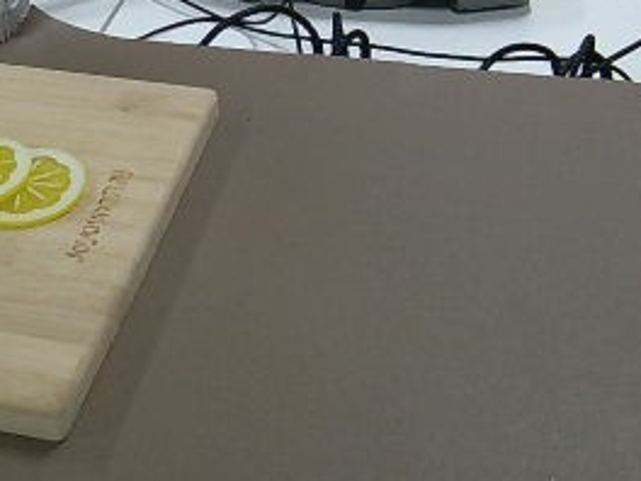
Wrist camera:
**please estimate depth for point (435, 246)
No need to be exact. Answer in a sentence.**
It's about 53 cm away.

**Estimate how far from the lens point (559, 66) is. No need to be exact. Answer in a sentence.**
It's about 73 cm away.

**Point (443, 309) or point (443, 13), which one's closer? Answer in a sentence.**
I'd say point (443, 309).

